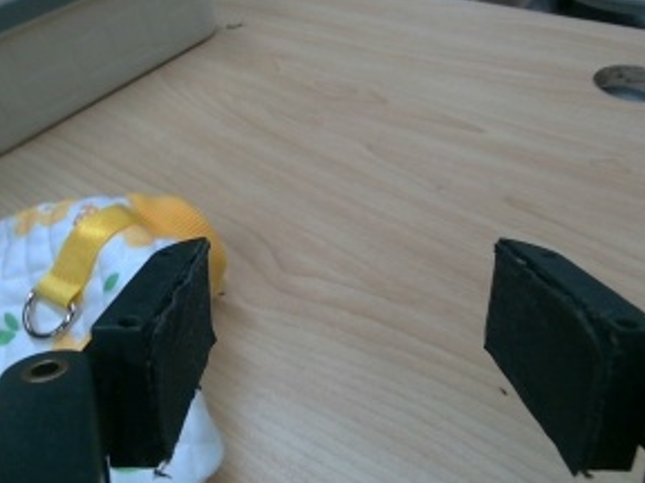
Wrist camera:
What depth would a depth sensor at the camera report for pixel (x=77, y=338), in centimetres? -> ~16.7 cm
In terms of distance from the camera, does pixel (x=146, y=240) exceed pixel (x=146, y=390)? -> yep
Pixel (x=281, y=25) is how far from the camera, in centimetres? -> ~44.4 cm
